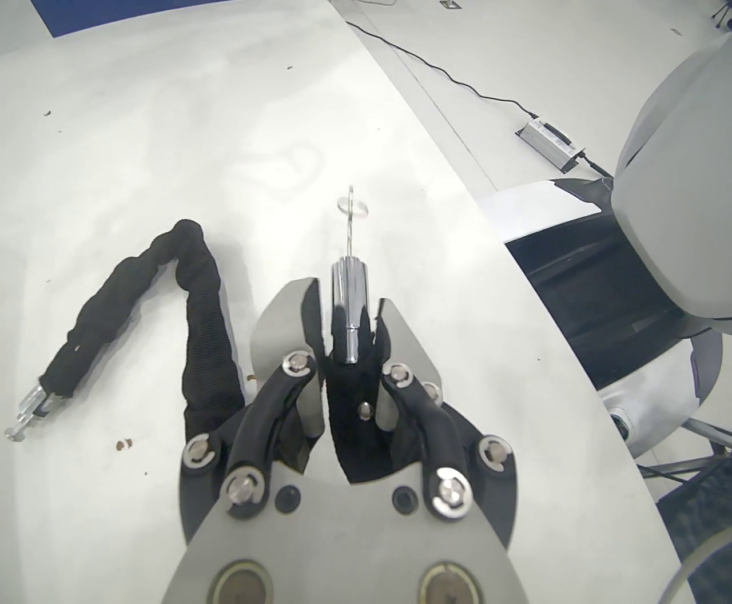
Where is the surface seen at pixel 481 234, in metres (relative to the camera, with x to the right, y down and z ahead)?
(0.107, -0.060, 0.221)

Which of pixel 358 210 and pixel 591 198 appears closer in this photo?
pixel 358 210

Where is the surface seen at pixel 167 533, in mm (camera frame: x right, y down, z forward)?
(-95, 117, 132)

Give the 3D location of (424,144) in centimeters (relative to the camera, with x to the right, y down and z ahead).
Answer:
(7.1, -15.6, 25.7)

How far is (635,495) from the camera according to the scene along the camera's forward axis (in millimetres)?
152

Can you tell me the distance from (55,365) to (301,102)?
29.5 centimetres

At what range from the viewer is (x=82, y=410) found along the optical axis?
151 millimetres

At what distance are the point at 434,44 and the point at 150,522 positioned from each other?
2196mm

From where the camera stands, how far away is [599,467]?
0.16m

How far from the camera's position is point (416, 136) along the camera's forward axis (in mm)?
261

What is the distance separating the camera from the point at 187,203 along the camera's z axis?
213 millimetres

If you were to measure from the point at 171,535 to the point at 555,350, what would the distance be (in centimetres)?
25.7

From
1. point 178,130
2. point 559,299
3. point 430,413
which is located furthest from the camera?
point 559,299

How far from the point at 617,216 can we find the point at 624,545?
261mm

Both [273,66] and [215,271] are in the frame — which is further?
[273,66]

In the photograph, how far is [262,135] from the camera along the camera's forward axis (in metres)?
0.25

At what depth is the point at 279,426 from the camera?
0.07 metres

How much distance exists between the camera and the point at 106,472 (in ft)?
0.46

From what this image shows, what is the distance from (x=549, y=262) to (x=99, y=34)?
2.811 ft

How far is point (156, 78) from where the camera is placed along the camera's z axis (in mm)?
273

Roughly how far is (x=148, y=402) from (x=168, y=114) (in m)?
0.27

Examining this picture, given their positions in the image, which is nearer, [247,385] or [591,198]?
[247,385]

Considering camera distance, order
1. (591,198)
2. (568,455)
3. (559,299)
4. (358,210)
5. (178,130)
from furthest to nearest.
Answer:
(591,198), (559,299), (178,130), (358,210), (568,455)
